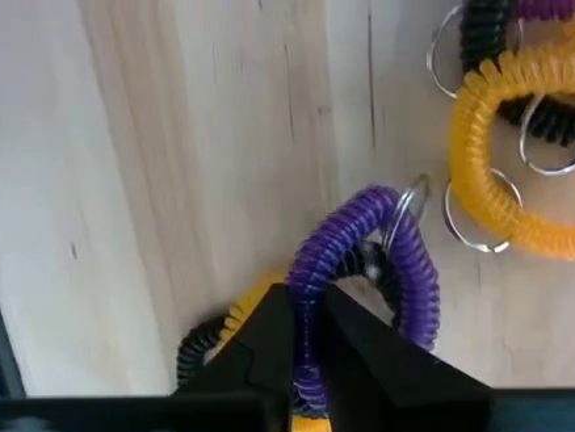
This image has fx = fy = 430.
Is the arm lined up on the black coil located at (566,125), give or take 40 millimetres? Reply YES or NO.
NO.

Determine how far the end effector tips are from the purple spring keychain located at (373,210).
The purple spring keychain located at (373,210) is 2.9 centimetres away.

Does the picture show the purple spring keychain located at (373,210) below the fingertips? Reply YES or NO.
NO.

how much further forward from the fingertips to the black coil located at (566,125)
Estimated 0.7 centimetres.

